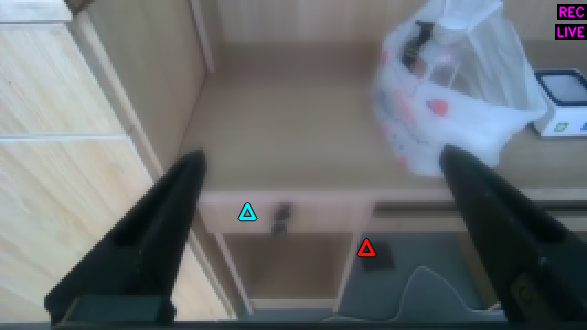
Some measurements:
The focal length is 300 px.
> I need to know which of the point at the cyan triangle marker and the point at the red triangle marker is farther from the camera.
the point at the red triangle marker
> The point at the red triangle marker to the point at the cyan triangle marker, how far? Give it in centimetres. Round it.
73 centimetres
